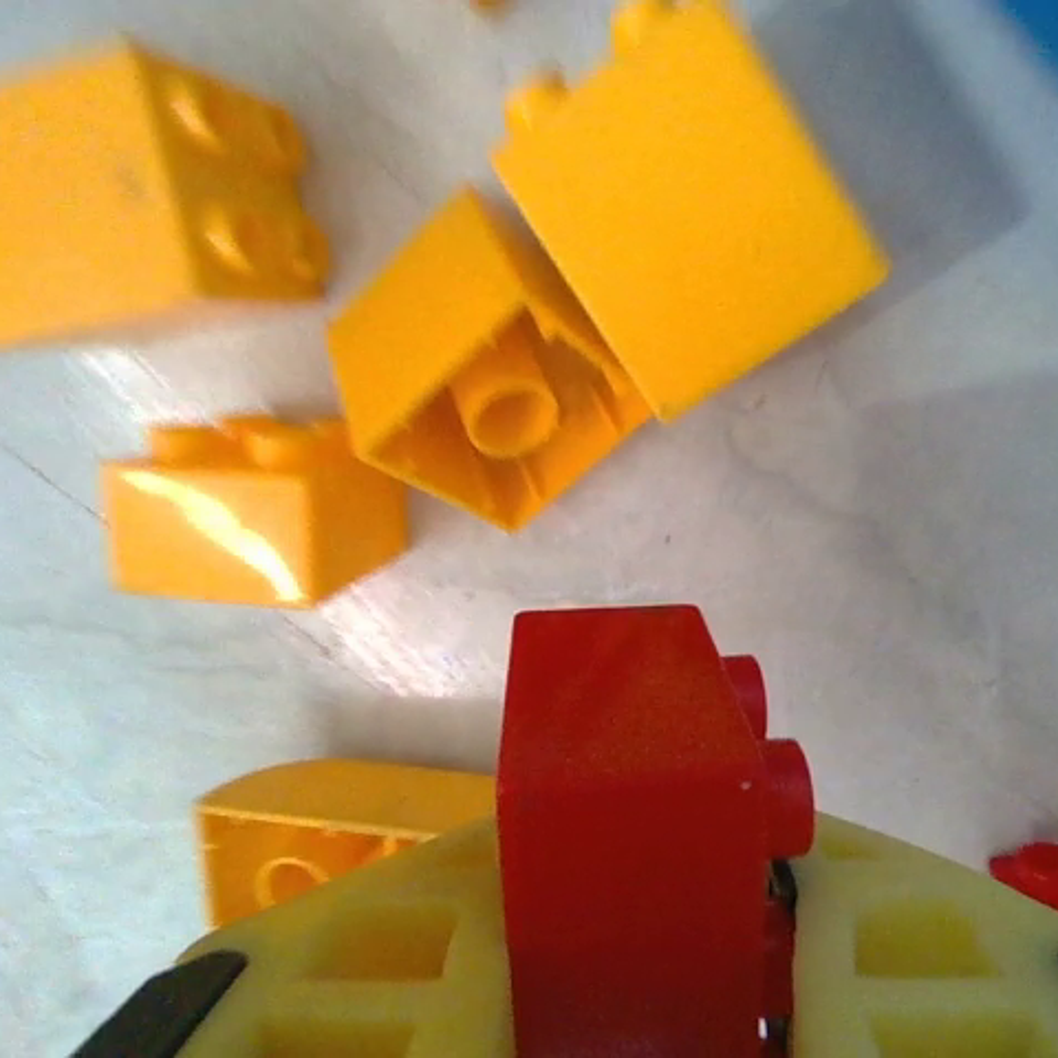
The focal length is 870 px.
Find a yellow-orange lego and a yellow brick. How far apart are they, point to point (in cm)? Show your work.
Yellow-orange lego: pixel (120, 188), depth ≈ 10.9 cm
Yellow brick: pixel (682, 199), depth ≈ 9.8 cm
Offset in the image plane ≈ 7.1 cm
Depth offset = 10.9 - 9.8 = 1.1 cm
Total distance = sqrt(offset in the image plane^2 + depth offset^2) = sqrt(7.1^2 + 1.1^2) = 7.2 cm
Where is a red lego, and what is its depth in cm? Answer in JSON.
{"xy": [649, 803], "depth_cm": 5.5}
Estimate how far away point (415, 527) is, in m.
0.148
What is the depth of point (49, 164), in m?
0.110
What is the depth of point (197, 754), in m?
0.167
